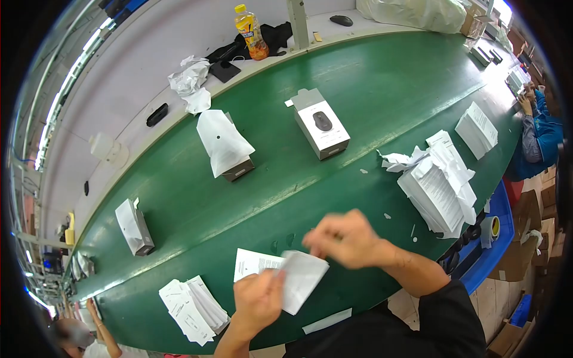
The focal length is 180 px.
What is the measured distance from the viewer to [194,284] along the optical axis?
0.35 metres

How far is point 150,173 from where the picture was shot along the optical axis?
475 mm

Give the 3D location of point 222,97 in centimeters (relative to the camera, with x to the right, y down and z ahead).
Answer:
(-20.8, -27.1, 48.5)

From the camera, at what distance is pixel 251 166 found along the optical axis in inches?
15.82

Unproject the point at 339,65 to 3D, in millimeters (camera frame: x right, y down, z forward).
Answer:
(149, -369, 456)

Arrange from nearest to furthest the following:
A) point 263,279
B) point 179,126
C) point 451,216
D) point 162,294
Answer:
point 263,279 < point 451,216 < point 162,294 < point 179,126

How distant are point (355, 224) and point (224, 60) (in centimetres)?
68.0

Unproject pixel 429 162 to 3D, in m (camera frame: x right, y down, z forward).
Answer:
(0.252, -0.044, 0.260)

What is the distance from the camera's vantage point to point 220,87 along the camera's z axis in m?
0.49

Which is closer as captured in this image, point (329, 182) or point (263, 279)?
point (263, 279)

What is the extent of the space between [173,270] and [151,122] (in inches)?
20.88

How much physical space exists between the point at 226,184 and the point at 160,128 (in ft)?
1.26

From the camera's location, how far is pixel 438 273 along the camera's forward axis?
0.731 feet

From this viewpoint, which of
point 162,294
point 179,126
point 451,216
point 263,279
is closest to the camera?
point 263,279

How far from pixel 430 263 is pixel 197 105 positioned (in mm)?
711

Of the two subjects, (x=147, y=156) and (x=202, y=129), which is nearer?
(x=202, y=129)

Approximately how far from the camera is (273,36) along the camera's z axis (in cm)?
50.8

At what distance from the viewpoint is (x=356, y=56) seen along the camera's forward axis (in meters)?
0.46

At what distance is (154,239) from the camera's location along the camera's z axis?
1.361 feet

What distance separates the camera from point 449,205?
0.25 meters

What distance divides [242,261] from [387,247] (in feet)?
0.93

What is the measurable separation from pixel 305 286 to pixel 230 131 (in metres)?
0.32
